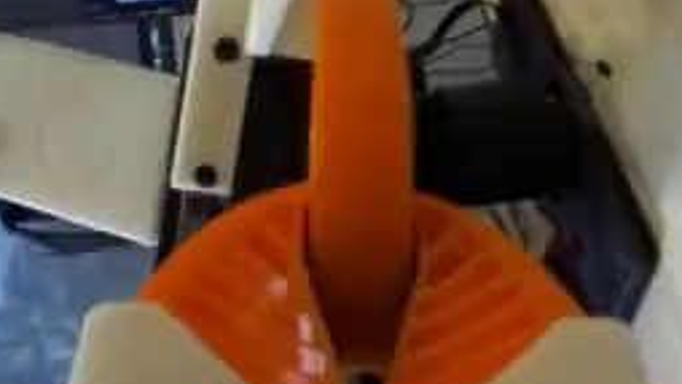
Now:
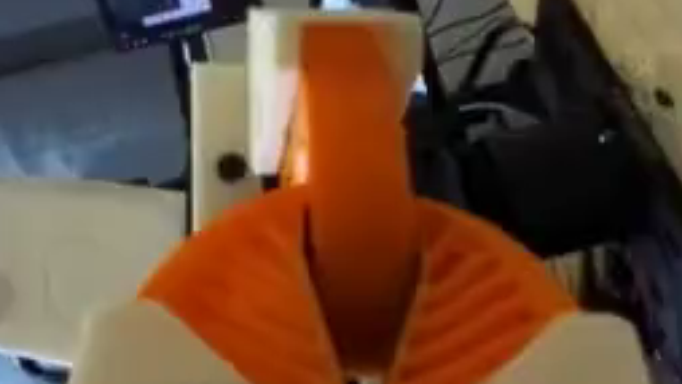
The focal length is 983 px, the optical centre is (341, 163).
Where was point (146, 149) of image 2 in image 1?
hidden
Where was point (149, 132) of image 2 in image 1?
hidden
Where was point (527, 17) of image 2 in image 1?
out of view
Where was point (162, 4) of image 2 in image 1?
out of view
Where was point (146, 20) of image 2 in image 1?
out of view
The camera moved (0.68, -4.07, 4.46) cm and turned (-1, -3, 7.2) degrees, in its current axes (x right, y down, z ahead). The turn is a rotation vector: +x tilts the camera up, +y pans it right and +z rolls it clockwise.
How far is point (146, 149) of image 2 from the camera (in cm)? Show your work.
Match in image 1: hidden, so can't triangulate
Depth by eye ≈ 310.5 cm
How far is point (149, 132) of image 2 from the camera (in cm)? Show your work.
Match in image 1: hidden, so can't triangulate
Depth by eye ≈ 313.2 cm
